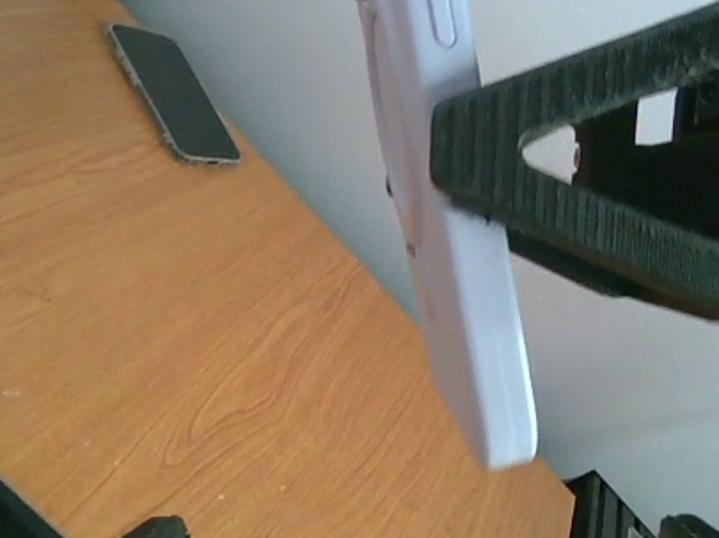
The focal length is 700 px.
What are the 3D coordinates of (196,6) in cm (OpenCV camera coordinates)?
(-15.8, -25.6, 70.5)

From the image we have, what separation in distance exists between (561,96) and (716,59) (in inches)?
0.96

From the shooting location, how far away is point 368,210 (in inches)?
28.22

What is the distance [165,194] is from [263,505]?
0.252 meters

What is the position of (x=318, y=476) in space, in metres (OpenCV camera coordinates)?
(-0.028, 0.143, 0.473)

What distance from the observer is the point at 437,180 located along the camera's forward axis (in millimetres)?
116

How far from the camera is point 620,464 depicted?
2.359 ft

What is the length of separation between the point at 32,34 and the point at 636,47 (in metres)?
0.558

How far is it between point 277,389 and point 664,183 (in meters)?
0.382

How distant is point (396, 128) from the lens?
0.136 m

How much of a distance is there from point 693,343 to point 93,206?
1.767 feet

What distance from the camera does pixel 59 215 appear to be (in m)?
0.463

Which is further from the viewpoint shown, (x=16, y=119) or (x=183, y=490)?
(x=16, y=119)

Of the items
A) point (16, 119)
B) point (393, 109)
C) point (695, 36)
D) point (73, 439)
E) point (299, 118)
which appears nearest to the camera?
point (695, 36)

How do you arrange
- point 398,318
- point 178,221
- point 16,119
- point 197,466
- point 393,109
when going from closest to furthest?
point 393,109, point 197,466, point 16,119, point 178,221, point 398,318

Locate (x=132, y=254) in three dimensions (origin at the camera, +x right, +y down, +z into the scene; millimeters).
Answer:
(-154, -9, 485)

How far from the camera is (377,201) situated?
0.702 metres

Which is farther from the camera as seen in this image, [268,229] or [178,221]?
[268,229]

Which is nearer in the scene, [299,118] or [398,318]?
[398,318]

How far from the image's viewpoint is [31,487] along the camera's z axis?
34.5cm

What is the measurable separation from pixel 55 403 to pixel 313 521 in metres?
0.173

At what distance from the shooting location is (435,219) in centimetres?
12.3

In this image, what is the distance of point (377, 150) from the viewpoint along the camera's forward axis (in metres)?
0.689
